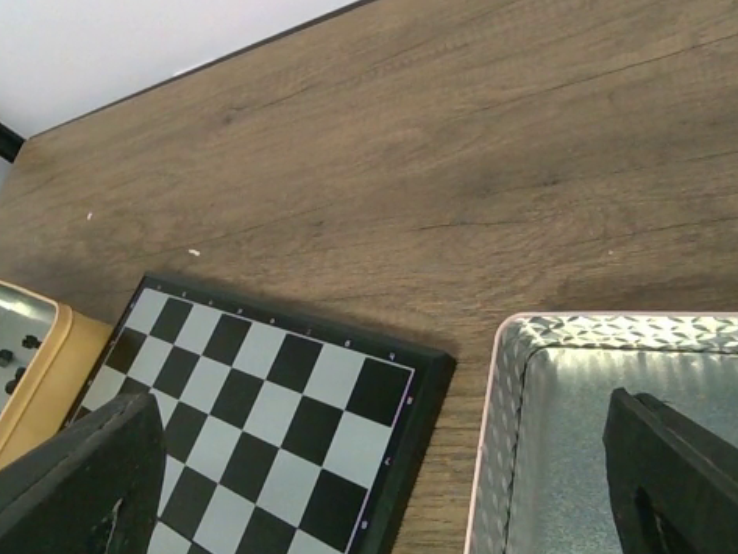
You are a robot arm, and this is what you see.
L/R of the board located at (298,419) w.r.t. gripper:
left
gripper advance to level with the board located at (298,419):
19.2 cm
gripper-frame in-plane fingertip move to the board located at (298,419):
4.7 cm to the left; 18.2 cm down
